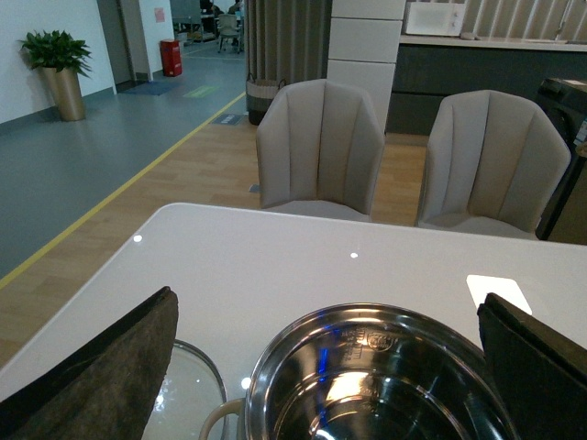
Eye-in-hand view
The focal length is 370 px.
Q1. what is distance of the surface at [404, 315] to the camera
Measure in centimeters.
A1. I'd estimate 38.3 cm.

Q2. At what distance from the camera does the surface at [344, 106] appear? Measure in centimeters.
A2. That's 132.3 cm.

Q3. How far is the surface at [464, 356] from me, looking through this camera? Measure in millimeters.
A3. 351 mm or so.

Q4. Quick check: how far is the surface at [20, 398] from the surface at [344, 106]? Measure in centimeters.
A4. Just about 136.2 cm.

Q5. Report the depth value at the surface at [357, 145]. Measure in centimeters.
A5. Looks like 135.0 cm.

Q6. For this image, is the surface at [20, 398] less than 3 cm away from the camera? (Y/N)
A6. N

